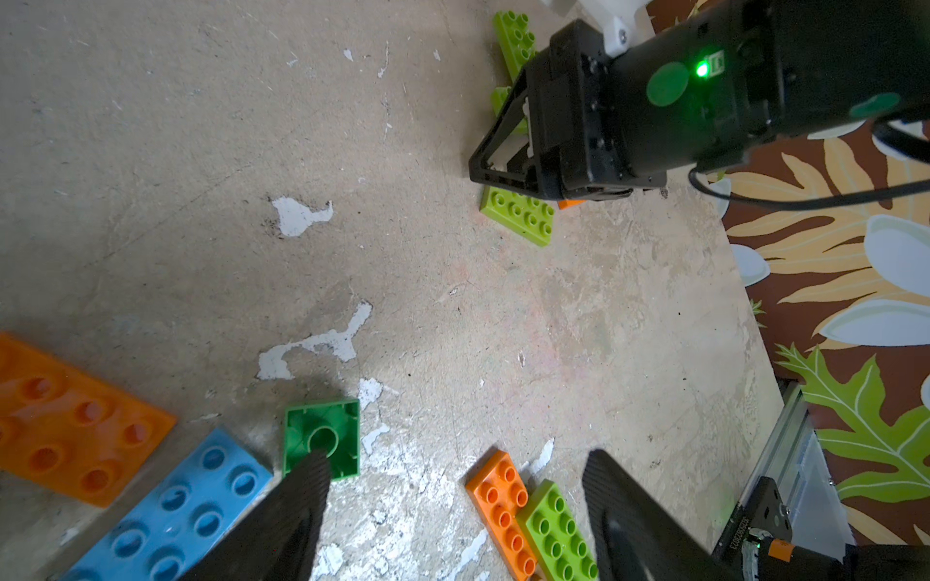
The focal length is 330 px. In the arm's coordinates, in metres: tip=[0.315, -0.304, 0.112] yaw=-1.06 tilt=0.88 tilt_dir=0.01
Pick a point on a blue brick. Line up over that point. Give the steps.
Blue brick: at (179, 521)
Where the gripper would land: (369, 430)
Offset right in the image: about -0.074 m
Offset up in the image: about -0.025 m
Image right, in the arm's axes = (cos(yaw), sin(yaw)) = (cos(-1.06), sin(-1.06)) = (0.489, -0.872)
Image up, in the arm's axes = (-sin(yaw), cos(yaw)) = (0.872, 0.489)
Move = offset right * image right + offset up * image up = -0.074 * (0.489, -0.872) + (-0.025) * (0.872, 0.489) = (-0.058, 0.052) m
Goal = tip + move = (0.315, -0.304) + (-0.058, 0.052) = (0.257, -0.252) m
Length of the move = sqrt((-0.058)^2 + 0.052^2) = 0.078 m
Lined up already (within 0.02 m)? 0.078 >= 0.02, so no
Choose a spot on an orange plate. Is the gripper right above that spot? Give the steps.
Orange plate: at (79, 432)
Where the gripper would land: (369, 430)
Offset right in the image: about -0.108 m
Offset up in the image: about 0.006 m
Image right, in the arm's axes = (cos(yaw), sin(yaw)) = (cos(-1.06), sin(-1.06)) = (0.489, -0.872)
Image up, in the arm's axes = (-sin(yaw), cos(yaw)) = (0.872, 0.489)
Move = offset right * image right + offset up * image up = -0.108 * (0.489, -0.872) + 0.006 * (0.872, 0.489) = (-0.048, 0.097) m
Goal = tip + move = (0.315, -0.304) + (-0.048, 0.097) = (0.267, -0.207) m
Length of the move = sqrt((-0.048)^2 + 0.097^2) = 0.108 m
Lined up (within 0.02 m)? 0.108 >= 0.02, so no
